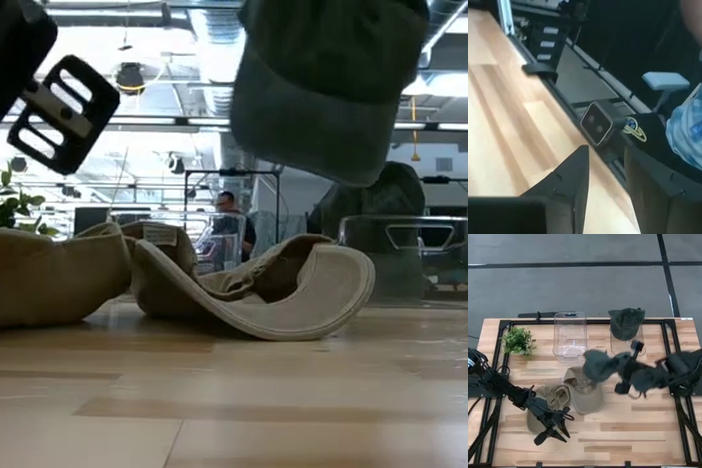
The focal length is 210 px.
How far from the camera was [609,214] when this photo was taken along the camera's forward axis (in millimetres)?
213

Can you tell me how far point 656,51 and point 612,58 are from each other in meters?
0.541

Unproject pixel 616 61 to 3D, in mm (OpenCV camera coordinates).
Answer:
(350, -617, 2338)

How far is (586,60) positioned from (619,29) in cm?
59.2

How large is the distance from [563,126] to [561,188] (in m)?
0.229

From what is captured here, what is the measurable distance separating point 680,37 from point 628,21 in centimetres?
59.0

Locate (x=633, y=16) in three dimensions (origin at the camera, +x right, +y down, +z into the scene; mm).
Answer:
(478, -997, 2067)

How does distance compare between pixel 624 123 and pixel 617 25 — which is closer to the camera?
pixel 624 123

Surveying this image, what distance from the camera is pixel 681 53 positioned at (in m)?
1.799

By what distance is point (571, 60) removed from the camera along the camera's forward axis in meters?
2.526

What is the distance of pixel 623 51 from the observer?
223.7 centimetres

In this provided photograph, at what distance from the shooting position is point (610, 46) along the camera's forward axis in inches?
93.05

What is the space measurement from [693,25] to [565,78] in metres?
1.642

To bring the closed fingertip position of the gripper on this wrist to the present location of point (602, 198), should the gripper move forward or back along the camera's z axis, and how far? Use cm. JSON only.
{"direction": "forward", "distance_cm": 11.6}

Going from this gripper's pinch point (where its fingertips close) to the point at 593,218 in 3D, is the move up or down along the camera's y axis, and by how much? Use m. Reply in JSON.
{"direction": "down", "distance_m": 0.079}

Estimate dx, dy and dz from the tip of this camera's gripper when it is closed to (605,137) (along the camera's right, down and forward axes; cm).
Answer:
(1.3, 0.5, 14.7)

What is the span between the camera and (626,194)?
239 millimetres

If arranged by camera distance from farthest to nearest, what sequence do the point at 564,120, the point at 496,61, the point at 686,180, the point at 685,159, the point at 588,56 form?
1. the point at 588,56
2. the point at 685,159
3. the point at 496,61
4. the point at 564,120
5. the point at 686,180

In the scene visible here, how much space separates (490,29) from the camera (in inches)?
17.27

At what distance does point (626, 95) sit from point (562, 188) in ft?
7.230

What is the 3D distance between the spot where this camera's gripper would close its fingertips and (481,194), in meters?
0.137

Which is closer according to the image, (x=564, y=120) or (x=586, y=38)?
(x=564, y=120)

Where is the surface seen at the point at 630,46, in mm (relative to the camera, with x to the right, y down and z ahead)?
(472, -727, 2162)

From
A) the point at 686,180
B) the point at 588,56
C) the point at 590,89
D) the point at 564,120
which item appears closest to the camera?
the point at 686,180

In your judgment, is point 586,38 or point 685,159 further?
point 586,38

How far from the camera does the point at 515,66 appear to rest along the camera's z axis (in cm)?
36.3

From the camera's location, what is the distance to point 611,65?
94.70 inches
